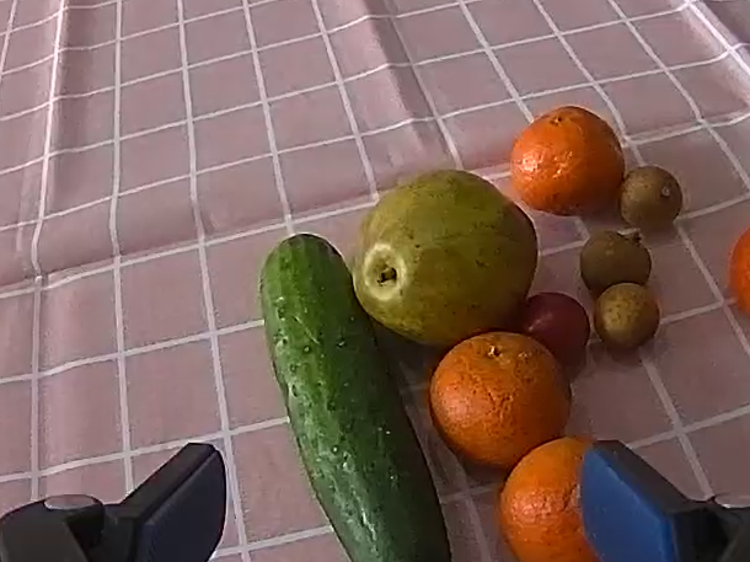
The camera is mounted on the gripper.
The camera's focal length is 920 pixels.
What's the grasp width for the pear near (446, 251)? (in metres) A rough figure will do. About 0.06 metres, judging by the image.
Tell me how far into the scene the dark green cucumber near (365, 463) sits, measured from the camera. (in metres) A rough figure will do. Its depth is about 0.27 metres.
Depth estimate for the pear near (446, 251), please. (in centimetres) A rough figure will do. It's about 30 centimetres away.
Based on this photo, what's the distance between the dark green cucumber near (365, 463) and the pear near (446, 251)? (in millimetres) It comes to 73 millimetres.
